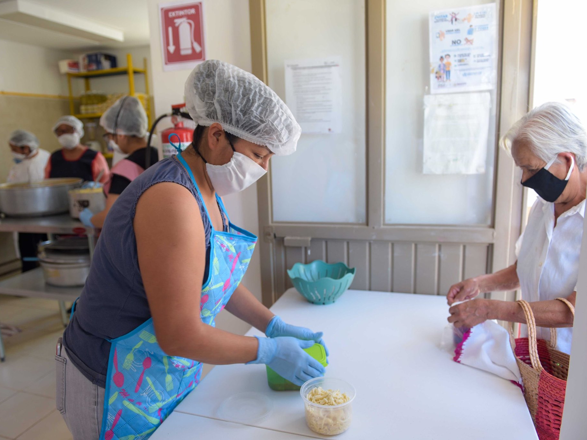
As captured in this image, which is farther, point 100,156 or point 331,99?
point 100,156

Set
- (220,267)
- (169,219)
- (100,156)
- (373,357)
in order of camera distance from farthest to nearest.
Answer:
1. (100,156)
2. (373,357)
3. (220,267)
4. (169,219)

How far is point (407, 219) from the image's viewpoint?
1855 mm

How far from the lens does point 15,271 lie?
4667 millimetres

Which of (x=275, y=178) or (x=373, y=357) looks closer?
(x=373, y=357)

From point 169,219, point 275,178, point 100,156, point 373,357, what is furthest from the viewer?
point 100,156

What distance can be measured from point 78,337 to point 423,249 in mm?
1356

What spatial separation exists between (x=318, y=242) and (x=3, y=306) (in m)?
3.48

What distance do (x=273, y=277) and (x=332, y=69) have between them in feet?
3.24

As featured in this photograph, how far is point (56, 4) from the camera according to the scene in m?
3.80

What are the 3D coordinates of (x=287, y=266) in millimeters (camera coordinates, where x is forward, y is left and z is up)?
(2008, 32, -221)

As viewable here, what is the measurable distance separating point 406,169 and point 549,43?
0.69m

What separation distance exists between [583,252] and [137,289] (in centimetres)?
85

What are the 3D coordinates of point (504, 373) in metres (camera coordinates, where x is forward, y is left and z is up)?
(1.14, -0.56, -0.41)

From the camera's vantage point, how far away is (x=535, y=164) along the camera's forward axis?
1.29m

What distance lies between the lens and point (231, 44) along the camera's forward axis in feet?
6.21

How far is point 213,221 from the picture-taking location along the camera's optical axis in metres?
1.12

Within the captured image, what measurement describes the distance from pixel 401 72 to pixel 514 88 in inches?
16.8

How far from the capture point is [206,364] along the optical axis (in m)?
2.14

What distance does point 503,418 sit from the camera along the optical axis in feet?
3.21

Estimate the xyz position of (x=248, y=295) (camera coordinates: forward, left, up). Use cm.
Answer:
(137, 15, -25)

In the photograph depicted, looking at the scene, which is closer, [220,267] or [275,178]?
[220,267]

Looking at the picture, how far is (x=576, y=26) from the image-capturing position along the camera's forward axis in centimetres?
159
